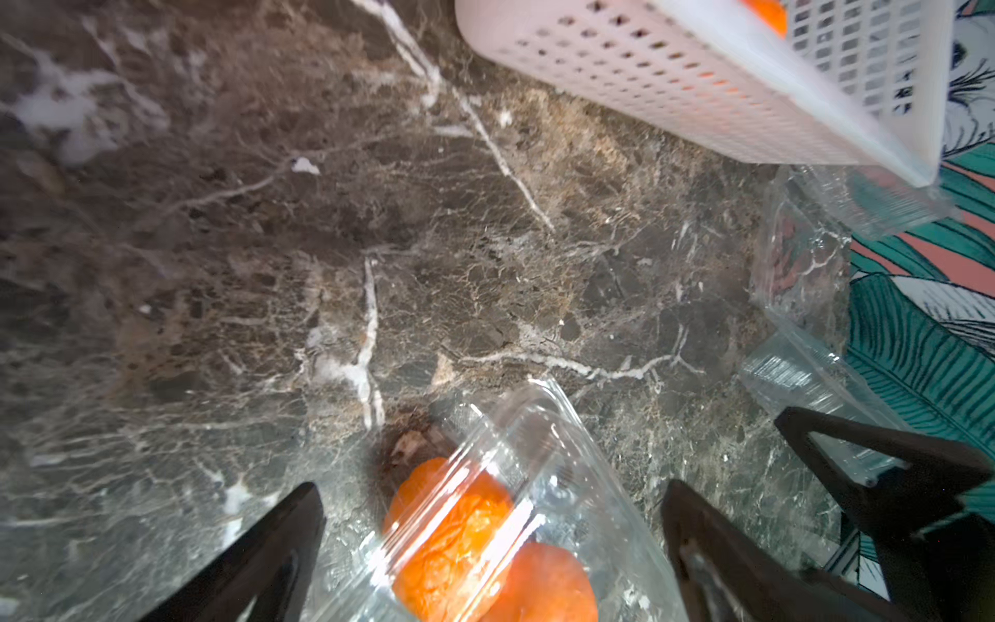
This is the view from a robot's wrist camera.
How far past the fingertips, in the pointing direction, is the container seen at (543,425)?
9.2 centimetres
What is the lateral distance, with direction, from the gripper tips to the container seen at (543,425)?
right 3.2 centimetres
